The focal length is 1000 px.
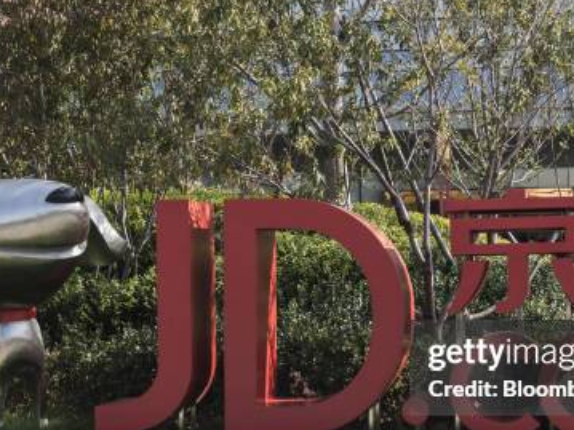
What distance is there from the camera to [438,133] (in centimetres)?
914

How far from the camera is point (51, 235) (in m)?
8.25

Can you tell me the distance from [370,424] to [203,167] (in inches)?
112

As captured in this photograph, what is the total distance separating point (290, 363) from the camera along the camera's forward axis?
29.9 ft

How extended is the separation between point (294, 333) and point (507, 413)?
209 cm

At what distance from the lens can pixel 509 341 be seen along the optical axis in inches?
341

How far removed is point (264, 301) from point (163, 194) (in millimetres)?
2381

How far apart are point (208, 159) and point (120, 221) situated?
1.82m

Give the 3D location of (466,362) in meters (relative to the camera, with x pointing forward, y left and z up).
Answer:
(8.68, -1.57, -1.29)

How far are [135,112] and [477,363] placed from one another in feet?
13.2

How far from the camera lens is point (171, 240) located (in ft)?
28.4

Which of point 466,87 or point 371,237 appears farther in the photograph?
point 466,87

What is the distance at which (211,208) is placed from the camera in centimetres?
935

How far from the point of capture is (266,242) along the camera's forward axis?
8806mm

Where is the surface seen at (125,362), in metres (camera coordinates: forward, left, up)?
(9.19, 1.49, -1.35)

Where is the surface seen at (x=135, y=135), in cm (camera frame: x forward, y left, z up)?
(962, 145, 76)

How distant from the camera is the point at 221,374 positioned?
30.5 ft

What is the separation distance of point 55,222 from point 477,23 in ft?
13.8

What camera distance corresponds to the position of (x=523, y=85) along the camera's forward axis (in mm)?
9429

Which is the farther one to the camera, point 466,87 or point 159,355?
point 466,87

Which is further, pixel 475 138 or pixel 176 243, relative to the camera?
pixel 475 138
